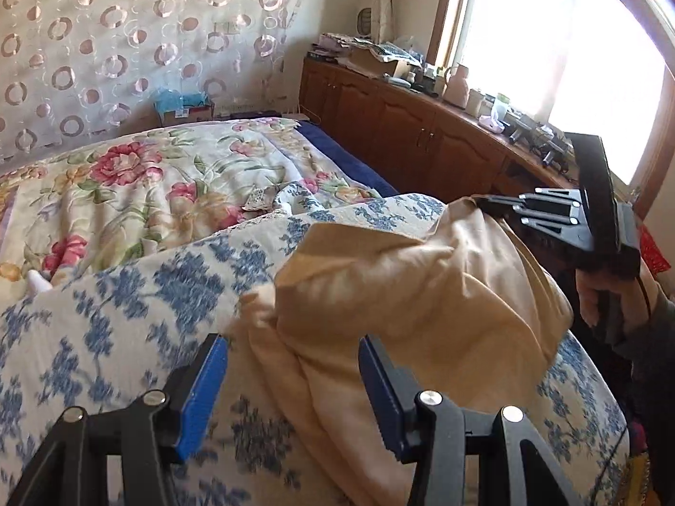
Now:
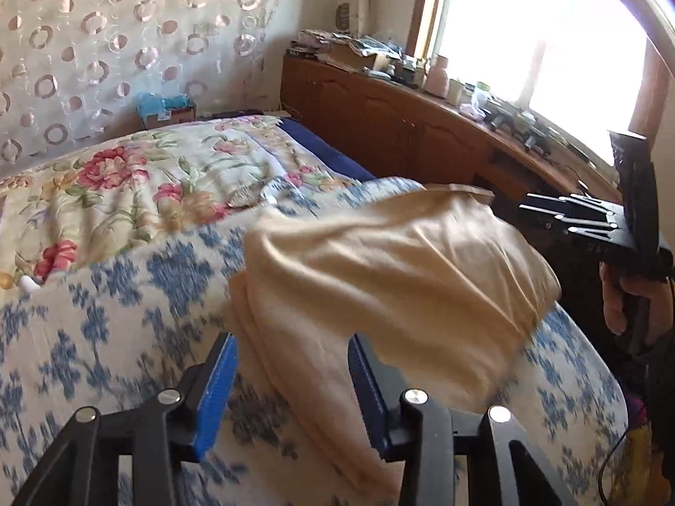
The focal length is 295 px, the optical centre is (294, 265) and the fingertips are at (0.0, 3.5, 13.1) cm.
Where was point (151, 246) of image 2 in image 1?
[160, 255]
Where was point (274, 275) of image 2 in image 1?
[287, 293]
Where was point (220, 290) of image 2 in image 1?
[230, 308]
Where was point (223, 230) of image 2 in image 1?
[236, 242]
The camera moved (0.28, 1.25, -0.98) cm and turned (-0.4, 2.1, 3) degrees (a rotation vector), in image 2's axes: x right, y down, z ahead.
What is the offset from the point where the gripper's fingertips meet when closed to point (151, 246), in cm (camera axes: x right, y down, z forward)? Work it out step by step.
Same point in image 1: (160, 255)
Lens distortion: too large to triangulate
Estimated depth ≈ 23.1 cm
Right of the camera ≈ -12.3 cm
Down from the camera ≈ -1.7 cm
Offset = (right, down, depth) - fingertips = (-12.3, -1.7, 23.1) - (0.0, 3.5, 13.1) = (-12.3, -5.2, 10.0) cm
Is that point where the fingertips would close? no
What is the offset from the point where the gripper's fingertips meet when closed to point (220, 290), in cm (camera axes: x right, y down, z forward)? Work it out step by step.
Same point in image 1: (230, 308)
Lens distortion: small
Without the rotation = (230, 308) rotated by (0.4, -2.1, -3) degrees = (221, 310)
Shift in y = 310 - 290 = 20 px
Pixels from centre = 310 - 265 = 45 px
Depth = (focal length × move down - pixels from centre × move ahead) / shift = (295 × 1.25 - 45 × (-0.98)) / 20 = (368.75 - (-44.1)) / 20 = 412.85 / 20 = 20.6 cm
Right of the camera = (x - centre x) × depth / focal length = (220 - 294) × 20.6 / 295 = -5.2 cm
Down from the camera = (y - centre y) × depth / focal length = (290 - 265) × 20.6 / 295 = 1.7 cm
Offset = (right, down, depth) - fingertips = (-5.2, 1.7, 20.6) - (0.0, 3.5, 13.1) = (-5.2, -1.8, 7.5) cm
Is that point where the fingertips would close? no
